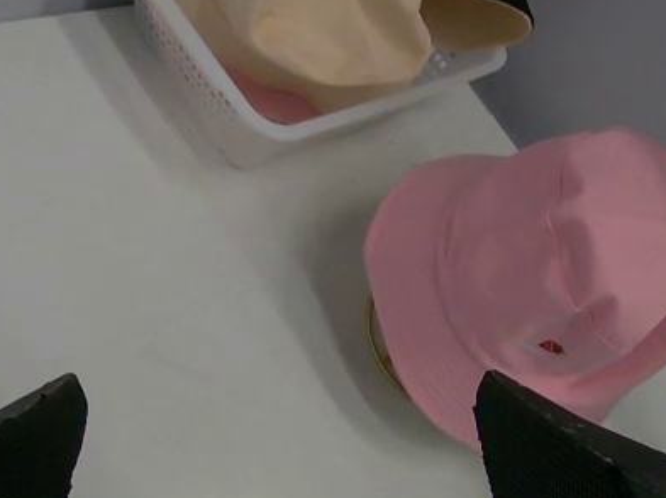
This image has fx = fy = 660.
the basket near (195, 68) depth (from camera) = 55.2 cm
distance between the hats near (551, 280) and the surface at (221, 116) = 29.7 cm
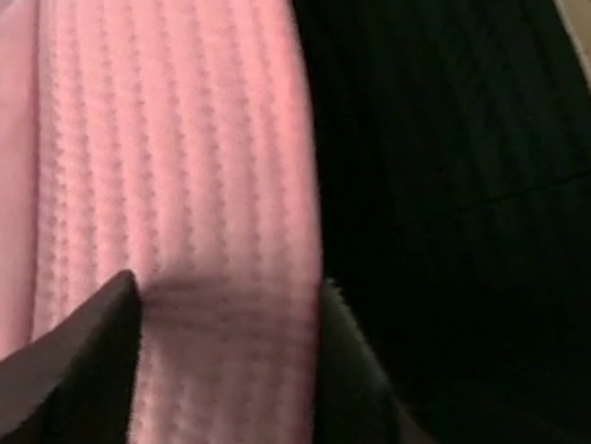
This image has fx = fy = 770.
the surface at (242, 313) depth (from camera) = 13.5 cm
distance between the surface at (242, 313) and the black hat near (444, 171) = 4.3 cm
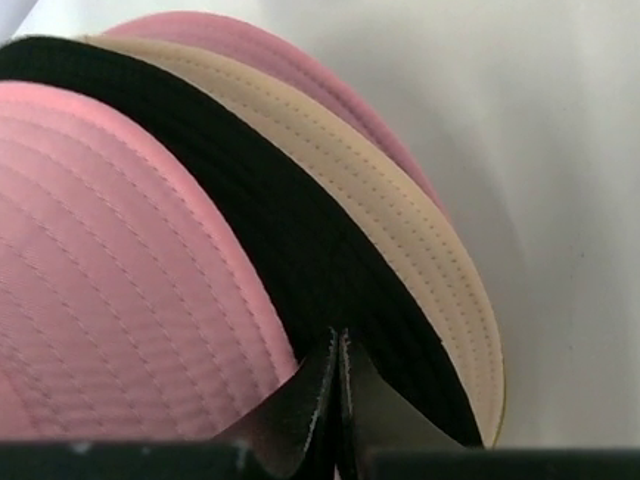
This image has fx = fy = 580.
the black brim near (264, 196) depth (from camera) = 14.3 cm
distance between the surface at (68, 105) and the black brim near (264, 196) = 5.4 cm
